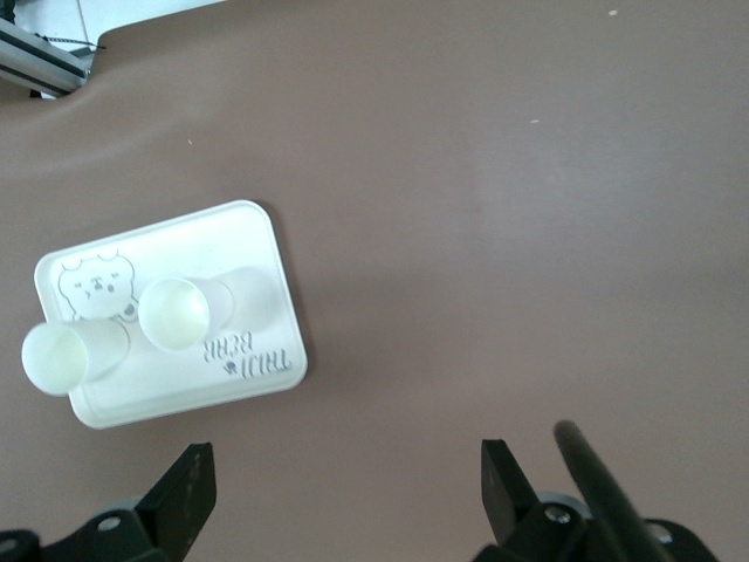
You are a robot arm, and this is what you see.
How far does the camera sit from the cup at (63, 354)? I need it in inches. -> The cup at (63, 354) lies at roughly 18.6 inches from the camera.
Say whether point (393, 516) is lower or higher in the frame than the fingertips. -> In the frame, point (393, 516) appears lower than the fingertips.
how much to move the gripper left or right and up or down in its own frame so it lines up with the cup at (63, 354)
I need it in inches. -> Aligning the claw with the cup at (63, 354) in gripper coordinates takes 12.4 inches to the left and 2.0 inches down.
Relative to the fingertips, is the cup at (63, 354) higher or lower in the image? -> In the image, the cup at (63, 354) appears higher than the fingertips.
